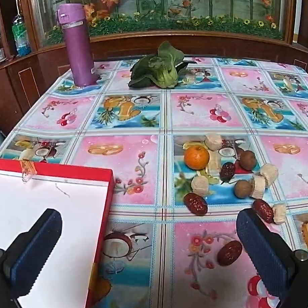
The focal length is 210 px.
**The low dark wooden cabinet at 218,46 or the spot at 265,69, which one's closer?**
spot at 265,69

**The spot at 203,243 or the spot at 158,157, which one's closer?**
spot at 203,243

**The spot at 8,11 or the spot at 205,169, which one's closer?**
spot at 205,169

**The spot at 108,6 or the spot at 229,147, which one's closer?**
spot at 229,147

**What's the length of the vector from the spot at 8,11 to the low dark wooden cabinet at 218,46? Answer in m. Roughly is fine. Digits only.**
1.49

